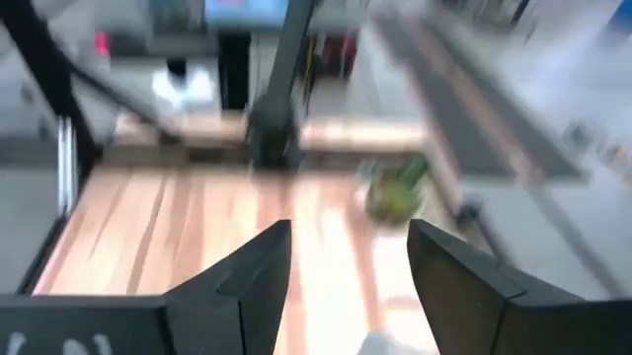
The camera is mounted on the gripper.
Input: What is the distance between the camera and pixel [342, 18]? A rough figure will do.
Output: 38 inches.
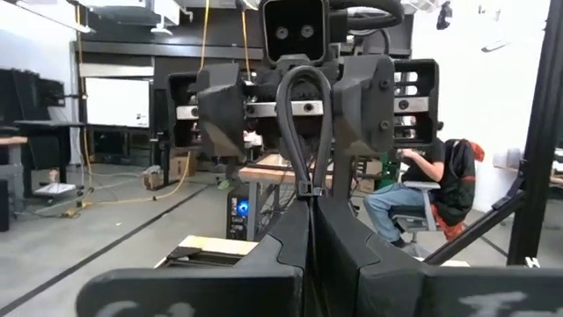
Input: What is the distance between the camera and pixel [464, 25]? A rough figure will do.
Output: 156 inches.
